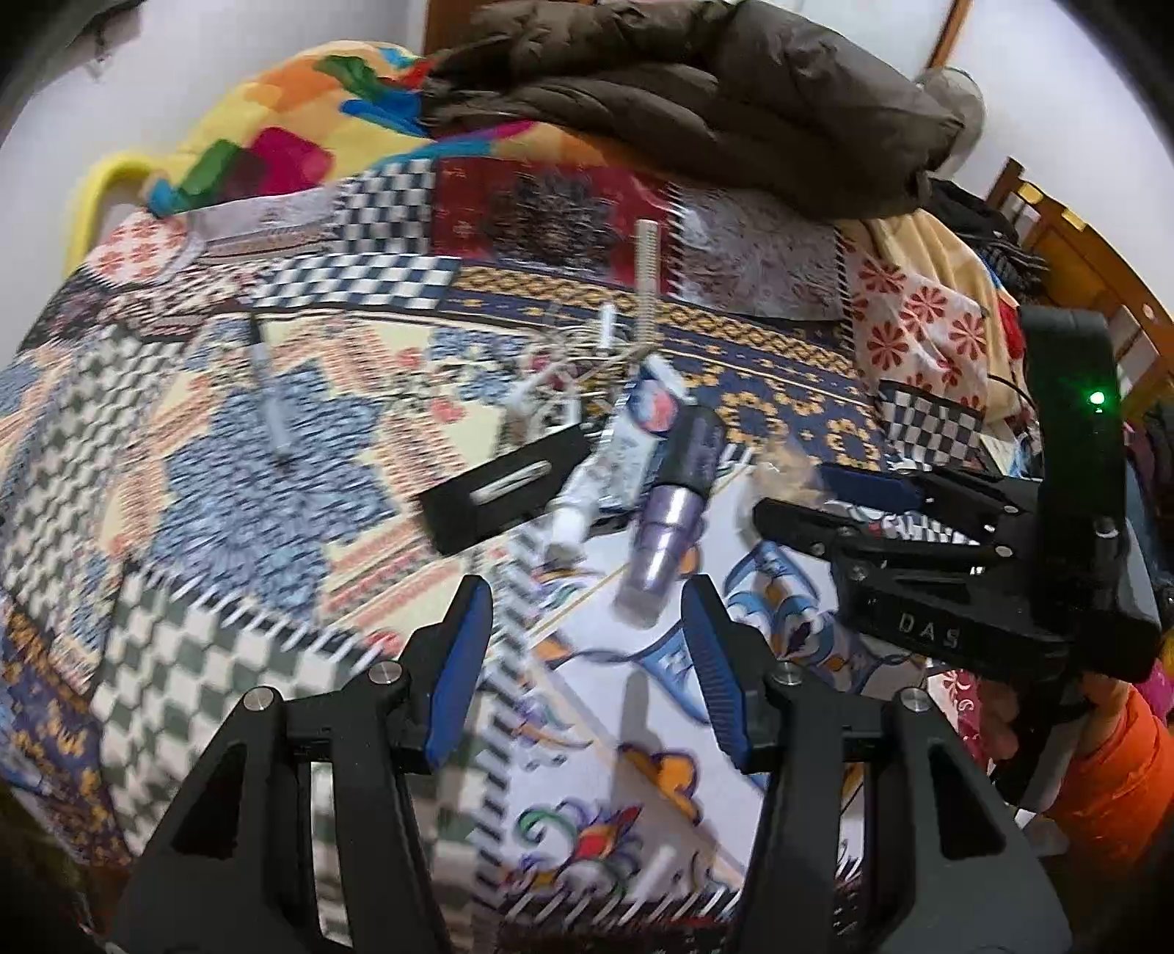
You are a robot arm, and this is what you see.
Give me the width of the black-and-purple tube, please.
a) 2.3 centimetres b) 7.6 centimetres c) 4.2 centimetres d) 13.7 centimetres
a
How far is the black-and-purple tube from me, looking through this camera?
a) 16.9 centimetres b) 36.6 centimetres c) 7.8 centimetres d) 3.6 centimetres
a
